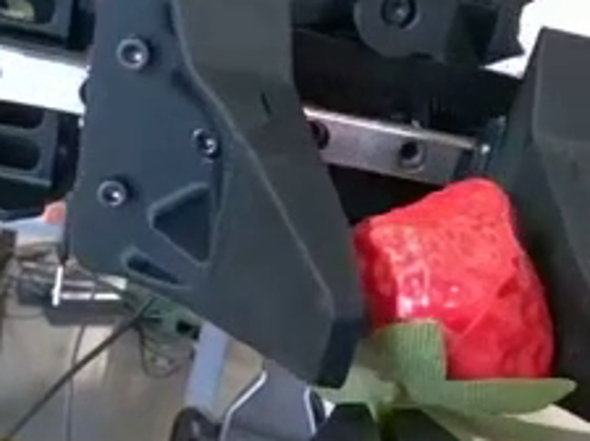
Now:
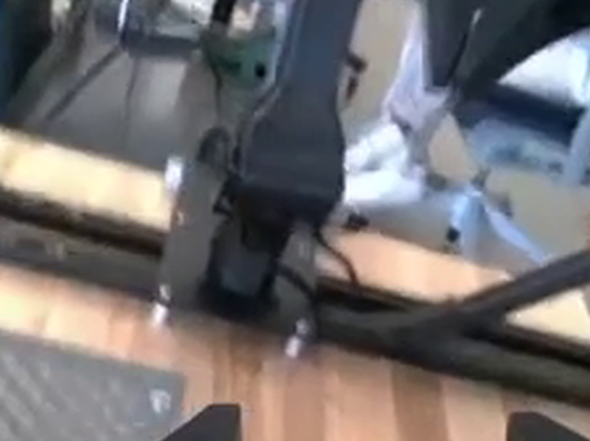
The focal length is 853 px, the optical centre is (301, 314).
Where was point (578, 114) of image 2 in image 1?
hidden
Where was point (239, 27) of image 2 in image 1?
hidden
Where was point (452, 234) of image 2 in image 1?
out of view
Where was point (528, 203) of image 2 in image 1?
hidden
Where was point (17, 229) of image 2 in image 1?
out of view
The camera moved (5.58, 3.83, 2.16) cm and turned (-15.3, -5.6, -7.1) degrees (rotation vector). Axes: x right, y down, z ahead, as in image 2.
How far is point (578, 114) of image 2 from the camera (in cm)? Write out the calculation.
In image 1: hidden, so can't triangulate
Depth by eye ≈ 218.4 cm
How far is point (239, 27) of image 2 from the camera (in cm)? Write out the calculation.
In image 1: hidden, so can't triangulate
Depth by eye ≈ 277.0 cm
